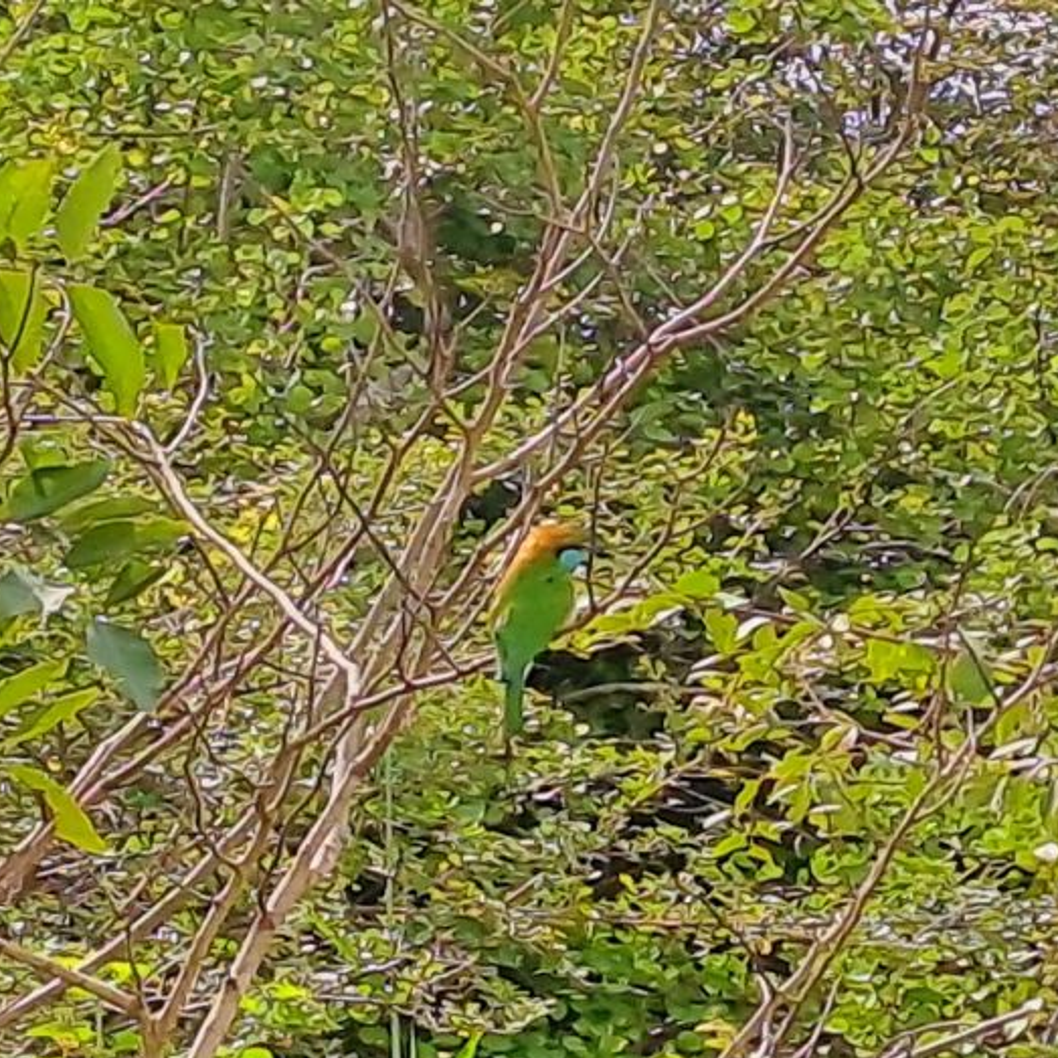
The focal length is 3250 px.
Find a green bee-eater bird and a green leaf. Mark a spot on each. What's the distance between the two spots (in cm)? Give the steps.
Green bee-eater bird: pixel (535, 607), depth: about 241.4 cm
Green leaf: pixel (110, 344), depth: about 186.7 cm
Offset in the image plane: about 27.5 cm
Depth offset = 241.4 - 186.7 = 54.7 cm
Total distance = sqrt(offset in the image plane^2 + depth offset^2) = sqrt(27.5^2 + 54.7^2) = 61.2 cm
